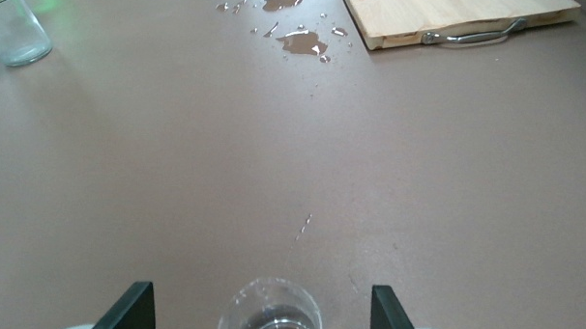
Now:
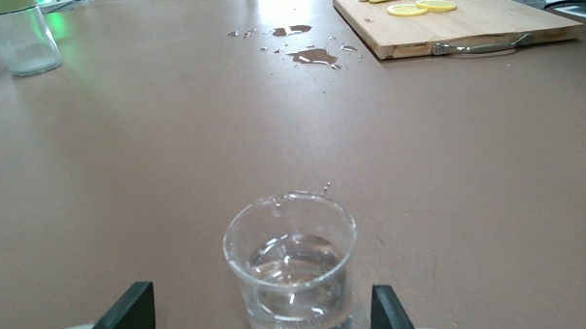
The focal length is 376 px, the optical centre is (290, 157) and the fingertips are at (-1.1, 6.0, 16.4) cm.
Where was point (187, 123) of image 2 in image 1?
[179, 133]
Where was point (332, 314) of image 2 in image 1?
out of view
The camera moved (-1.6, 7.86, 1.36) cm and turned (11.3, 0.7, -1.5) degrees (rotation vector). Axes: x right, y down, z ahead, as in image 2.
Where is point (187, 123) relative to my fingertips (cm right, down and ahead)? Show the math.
In image 1: (179, 133)
Lens distortion: small
Without the rotation = (179, 133) rotated by (-11.3, -0.7, 1.5) degrees = (173, 205)
Parallax in y = 205 - 123 = 82 px
Pixels from centre = 205 - 157 = 48 px
Depth = (focal length · move down - pixels from centre · move ahead) / parallax = (376 · 7.86 - 48 · 1.36) / 82 = (2955.36 - 65.28) / 82 = 2890.08 / 82 = 35.2 cm
Right of the camera = (x - centre x) · depth / focal length = (187 - 290) · 35.2 / 376 = -9.6 cm
Down from the camera = (y - centre y) · depth / focal length = (123 - 157) · 35.2 / 376 = -3.2 cm
Offset = (right, down, depth) - fingertips = (-9.6, -3.2, 35.2) - (-1.1, 6.0, 16.4) = (-8.5, -9.2, 18.8) cm
Would closing now pinch that exact spot? no
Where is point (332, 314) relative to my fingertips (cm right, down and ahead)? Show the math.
In image 1: out of view, so can't triangulate
Depth ≈ 14.9 cm
Right of the camera = (x - centre x) · depth / focal length = (332 - 290) · 14.9 / 376 = 1.7 cm
Down from the camera = (y - centre y) · depth / focal length = (314 - 157) · 14.9 / 376 = 6.2 cm
Offset = (right, down, depth) - fingertips = (1.7, 6.2, 14.9) - (-1.1, 6.0, 16.4) = (2.8, 0.2, -1.5) cm
Would closing now pinch that exact spot? maybe
